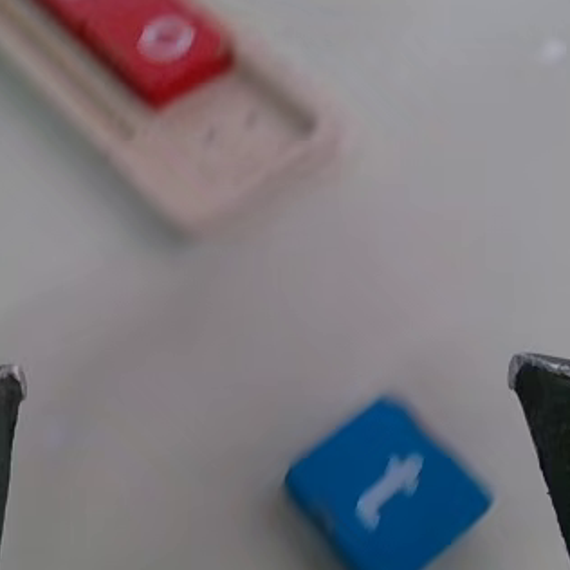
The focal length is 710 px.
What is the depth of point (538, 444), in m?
0.098
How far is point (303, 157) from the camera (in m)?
0.180
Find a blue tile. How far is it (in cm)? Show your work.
Location: (386, 493)
Edges: (333, 435), (437, 555)
Span in pixels = sqrt((437 - 333)^2 + (555 - 435)^2) = 159 px
Physical span: about 2.8 cm
Distance = focal length * physical span / span in pixels = 710 * 2.8 / 159 = 12.5 cm
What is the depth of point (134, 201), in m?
0.174
